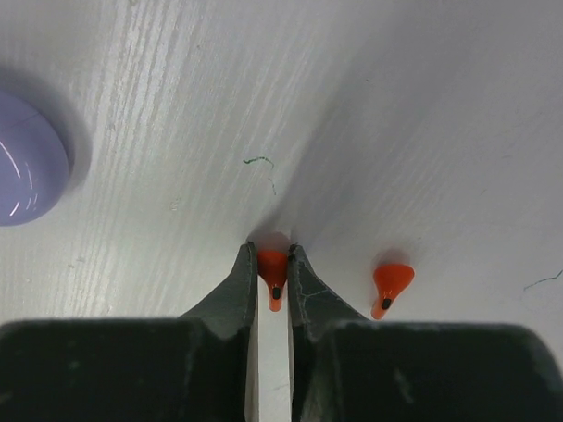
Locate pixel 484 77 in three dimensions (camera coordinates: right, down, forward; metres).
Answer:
(0.066, -0.043, 0.116)

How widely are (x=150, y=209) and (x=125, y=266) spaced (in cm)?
3.3

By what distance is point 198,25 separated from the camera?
109 millimetres

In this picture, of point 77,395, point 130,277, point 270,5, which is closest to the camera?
point 77,395

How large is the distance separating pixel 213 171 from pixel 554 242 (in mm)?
141

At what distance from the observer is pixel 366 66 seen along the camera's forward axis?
0.375 feet

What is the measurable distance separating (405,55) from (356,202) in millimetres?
53

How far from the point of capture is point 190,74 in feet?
0.380

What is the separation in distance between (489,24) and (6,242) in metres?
0.195

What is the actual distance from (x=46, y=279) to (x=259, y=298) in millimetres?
121

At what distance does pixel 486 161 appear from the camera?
0.130m

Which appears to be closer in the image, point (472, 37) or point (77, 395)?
point (77, 395)

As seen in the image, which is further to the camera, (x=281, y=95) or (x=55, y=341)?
(x=281, y=95)

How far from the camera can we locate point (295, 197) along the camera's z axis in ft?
0.453

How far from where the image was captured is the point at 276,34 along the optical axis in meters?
0.110

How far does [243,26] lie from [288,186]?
0.056 metres

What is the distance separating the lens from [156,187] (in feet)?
0.447

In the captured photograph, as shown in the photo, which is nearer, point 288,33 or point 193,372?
point 193,372

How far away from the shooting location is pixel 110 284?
16.1cm

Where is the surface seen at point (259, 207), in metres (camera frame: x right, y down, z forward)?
(-0.008, -0.001, 0.140)

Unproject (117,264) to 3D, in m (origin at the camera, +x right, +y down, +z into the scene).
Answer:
(-0.071, 0.023, 0.155)

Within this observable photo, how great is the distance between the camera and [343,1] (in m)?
0.105

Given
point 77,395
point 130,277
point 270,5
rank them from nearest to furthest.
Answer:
point 77,395 < point 270,5 < point 130,277
